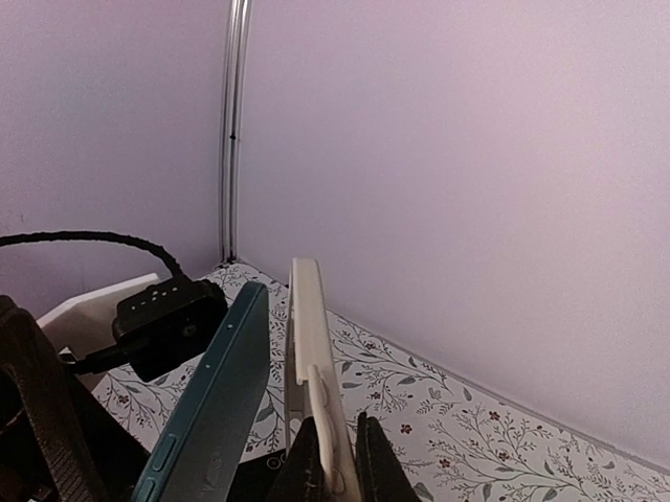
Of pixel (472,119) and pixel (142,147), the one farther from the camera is pixel (142,147).
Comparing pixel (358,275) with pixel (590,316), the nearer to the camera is pixel (590,316).
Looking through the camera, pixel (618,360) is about 38.4 centimetres away.
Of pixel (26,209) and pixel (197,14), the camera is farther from pixel (197,14).
